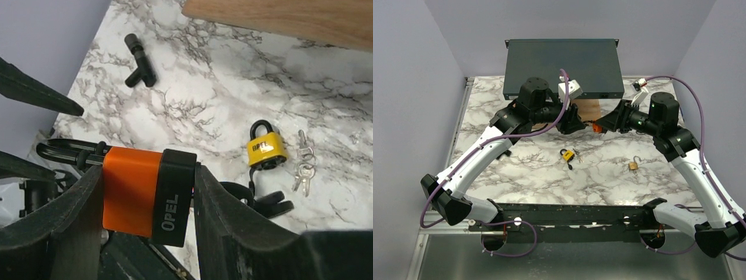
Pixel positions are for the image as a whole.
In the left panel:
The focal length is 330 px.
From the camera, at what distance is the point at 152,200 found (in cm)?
14.7

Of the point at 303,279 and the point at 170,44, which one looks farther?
the point at 170,44

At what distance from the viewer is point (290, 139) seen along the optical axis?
438 millimetres

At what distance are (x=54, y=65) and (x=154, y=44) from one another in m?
0.299

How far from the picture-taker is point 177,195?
14.5cm

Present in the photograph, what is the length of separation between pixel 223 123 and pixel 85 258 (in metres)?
0.412

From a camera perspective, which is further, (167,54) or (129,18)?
(129,18)

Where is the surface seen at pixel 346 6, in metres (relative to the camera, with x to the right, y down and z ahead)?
(0.201, -0.169, 0.413)

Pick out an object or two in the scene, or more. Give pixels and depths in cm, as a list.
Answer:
- orange padlock (139, 192): 14.7 cm

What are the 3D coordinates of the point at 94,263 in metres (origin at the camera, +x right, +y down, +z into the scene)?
(-0.035, 0.046, 0.120)

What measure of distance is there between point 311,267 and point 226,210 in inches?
1.98

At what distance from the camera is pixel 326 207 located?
39.7cm

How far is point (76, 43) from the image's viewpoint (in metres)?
0.790

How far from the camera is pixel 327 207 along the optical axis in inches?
15.60

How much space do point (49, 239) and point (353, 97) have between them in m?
0.410

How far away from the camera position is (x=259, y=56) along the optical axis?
0.488m

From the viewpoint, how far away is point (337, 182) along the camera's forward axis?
15.54 inches
